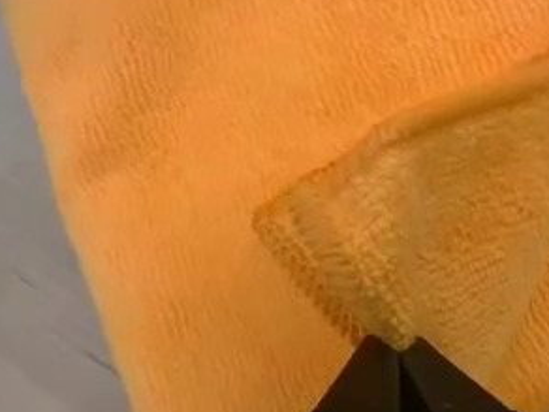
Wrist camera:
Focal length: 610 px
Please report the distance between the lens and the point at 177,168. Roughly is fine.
16 centimeters
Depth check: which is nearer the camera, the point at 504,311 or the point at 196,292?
The point at 504,311
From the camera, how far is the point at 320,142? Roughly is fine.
14 centimeters
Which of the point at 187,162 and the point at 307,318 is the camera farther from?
The point at 187,162
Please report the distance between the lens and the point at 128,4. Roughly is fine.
17 centimeters
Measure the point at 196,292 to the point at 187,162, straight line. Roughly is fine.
3 centimeters
